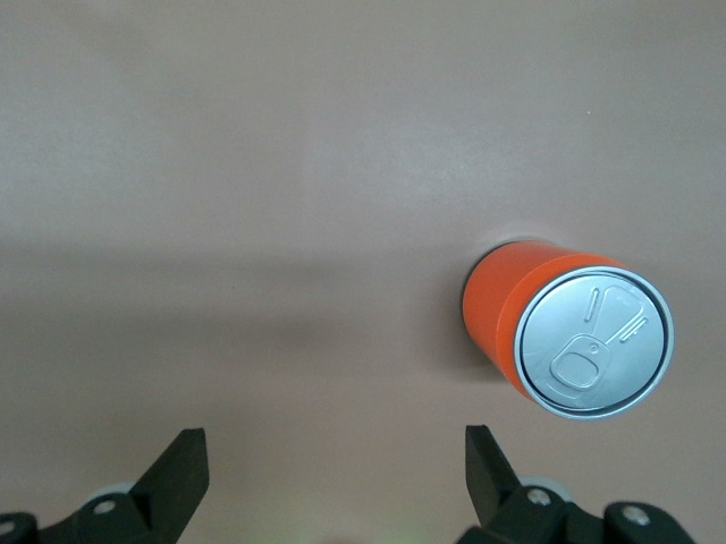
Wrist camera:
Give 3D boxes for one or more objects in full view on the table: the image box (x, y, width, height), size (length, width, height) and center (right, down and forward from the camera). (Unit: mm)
orange soda can: [462, 241, 212, 178], [178, 160, 203], [228, 53, 539] mm

